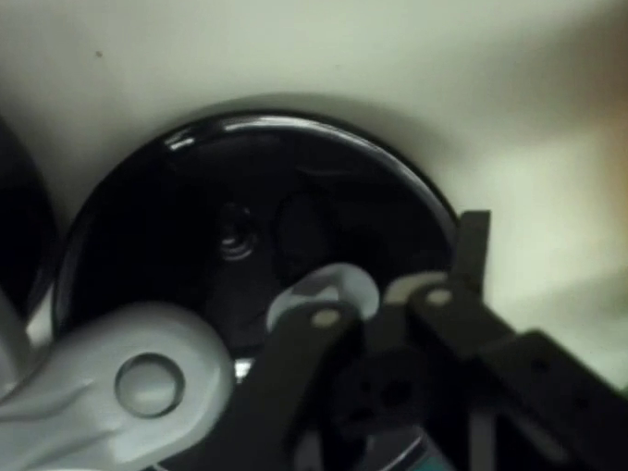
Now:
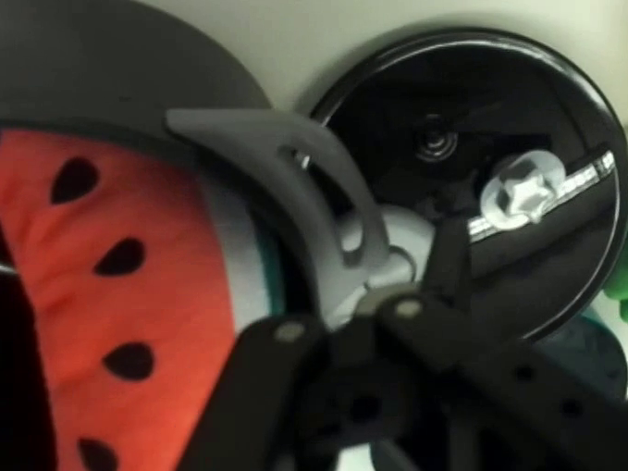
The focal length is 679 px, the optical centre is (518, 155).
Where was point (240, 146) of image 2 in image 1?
out of view
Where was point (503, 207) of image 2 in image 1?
hidden
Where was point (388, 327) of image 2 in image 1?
on the gripper
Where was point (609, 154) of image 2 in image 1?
hidden
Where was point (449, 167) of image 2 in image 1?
[257, 271]
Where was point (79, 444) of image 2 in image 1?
out of view
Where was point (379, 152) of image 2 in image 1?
[172, 240]
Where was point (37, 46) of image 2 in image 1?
out of view
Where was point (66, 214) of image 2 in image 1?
out of view
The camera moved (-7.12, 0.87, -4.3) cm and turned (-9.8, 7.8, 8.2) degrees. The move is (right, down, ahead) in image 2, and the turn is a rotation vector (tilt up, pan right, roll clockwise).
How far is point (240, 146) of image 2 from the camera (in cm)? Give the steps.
In image 1: out of view, so can't triangulate
Depth: about 13.4 cm
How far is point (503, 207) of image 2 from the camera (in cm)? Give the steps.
In image 1: hidden, so can't triangulate
Depth: about 21.6 cm
